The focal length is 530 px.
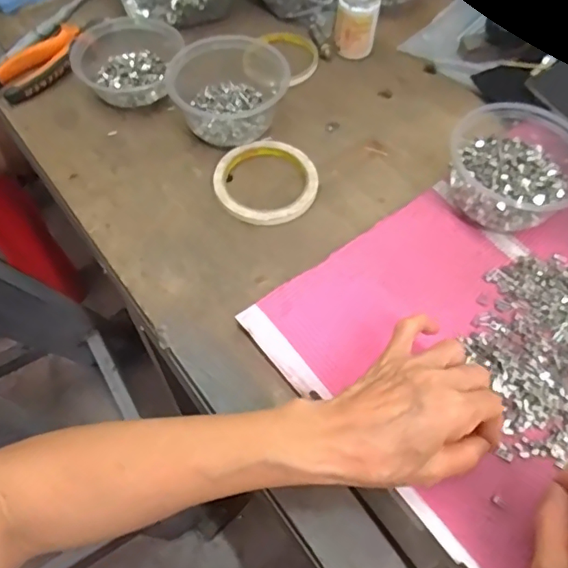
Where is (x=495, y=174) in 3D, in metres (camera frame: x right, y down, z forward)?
(0.184, -0.096, 0.474)

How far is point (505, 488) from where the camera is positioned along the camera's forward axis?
370mm

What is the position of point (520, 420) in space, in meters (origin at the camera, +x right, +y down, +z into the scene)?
(0.170, 0.098, 0.391)

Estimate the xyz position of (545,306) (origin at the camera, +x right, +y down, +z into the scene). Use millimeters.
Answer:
(209, 18, 436)

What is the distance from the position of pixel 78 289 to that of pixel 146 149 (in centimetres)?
79.7

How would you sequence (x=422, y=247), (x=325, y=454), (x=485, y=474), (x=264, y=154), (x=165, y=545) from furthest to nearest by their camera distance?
(x=165, y=545), (x=264, y=154), (x=422, y=247), (x=485, y=474), (x=325, y=454)

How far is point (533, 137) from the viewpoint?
1.589 feet

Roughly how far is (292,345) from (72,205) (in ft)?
0.830

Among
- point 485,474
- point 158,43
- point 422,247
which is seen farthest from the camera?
point 158,43

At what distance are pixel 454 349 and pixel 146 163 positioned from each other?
0.339m

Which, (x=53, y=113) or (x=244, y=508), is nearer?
(x=53, y=113)

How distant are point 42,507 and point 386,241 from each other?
0.331 m

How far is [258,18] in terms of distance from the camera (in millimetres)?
662

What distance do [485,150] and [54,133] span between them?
424mm

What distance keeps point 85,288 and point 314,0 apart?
0.860m

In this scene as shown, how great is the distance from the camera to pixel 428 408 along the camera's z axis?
1.046 feet

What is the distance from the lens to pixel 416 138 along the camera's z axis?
54.9 centimetres

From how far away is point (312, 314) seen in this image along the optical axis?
43.6 centimetres

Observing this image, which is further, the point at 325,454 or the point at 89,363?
the point at 89,363

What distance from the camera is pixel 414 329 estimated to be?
0.371 meters

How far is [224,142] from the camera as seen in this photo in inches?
20.78

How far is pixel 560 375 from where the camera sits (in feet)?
1.343
